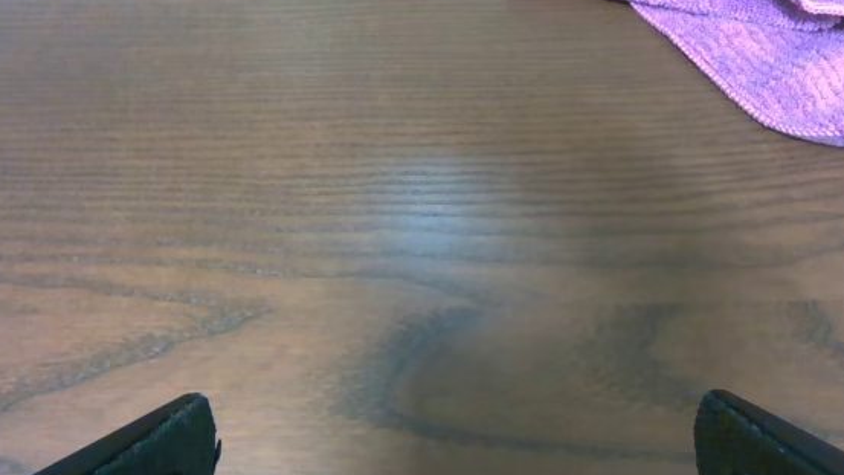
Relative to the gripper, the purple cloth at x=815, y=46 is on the right.
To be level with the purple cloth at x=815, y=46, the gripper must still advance 19.5 centimeters.
